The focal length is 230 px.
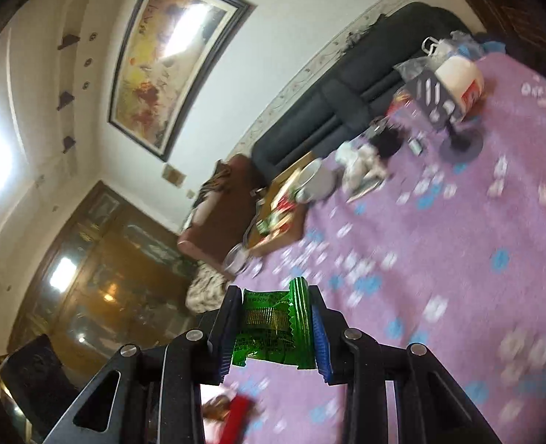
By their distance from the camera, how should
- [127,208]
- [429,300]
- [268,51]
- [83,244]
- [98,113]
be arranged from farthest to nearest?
[127,208] > [83,244] > [98,113] > [268,51] > [429,300]

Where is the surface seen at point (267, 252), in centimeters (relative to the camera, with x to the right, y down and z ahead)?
(-1.5, 7.9, 59.0)

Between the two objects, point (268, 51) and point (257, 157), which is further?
point (257, 157)

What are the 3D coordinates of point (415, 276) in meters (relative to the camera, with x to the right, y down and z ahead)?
(0.166, 0.061, 0.220)

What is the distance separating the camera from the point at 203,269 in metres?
2.848

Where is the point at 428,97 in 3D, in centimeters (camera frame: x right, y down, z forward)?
(21.5, -17.7, 22.5)

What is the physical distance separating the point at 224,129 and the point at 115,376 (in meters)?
2.082

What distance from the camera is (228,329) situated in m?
0.079

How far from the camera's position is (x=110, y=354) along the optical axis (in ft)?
6.837

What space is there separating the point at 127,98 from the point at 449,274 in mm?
2725

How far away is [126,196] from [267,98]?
2.813 meters

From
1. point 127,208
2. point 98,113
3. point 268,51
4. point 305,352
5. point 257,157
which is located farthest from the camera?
point 127,208

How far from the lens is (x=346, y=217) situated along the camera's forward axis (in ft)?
1.306

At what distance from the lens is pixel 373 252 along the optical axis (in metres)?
0.299

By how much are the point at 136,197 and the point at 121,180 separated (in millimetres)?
386

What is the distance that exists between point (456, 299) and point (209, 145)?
2.237 meters

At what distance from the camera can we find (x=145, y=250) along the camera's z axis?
9.969 ft

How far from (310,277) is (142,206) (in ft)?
11.662

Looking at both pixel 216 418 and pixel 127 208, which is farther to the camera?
pixel 127 208

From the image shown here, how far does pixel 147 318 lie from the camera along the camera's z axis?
2644mm

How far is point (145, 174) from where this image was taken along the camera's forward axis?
2645 mm

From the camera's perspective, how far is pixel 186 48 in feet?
4.309
